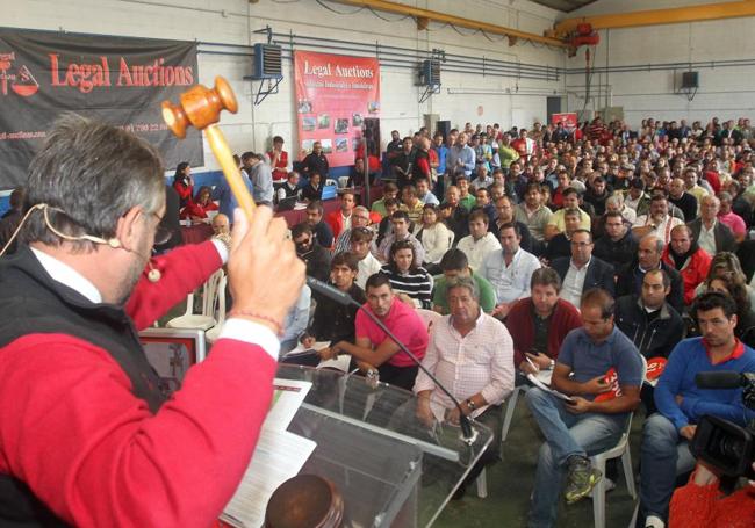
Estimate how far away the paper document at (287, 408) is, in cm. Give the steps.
Edge pixels: (293, 380), (280, 431)
Actual size ≈ 12.5 cm
Apparent size = sqrt((293 - 280)^2 + (431 - 380)^2) = 53 px
Focal length ≈ 600 px
Depth = focal length * actual size / apparent size = 600 * 12.5 / 53 = 141.5 cm
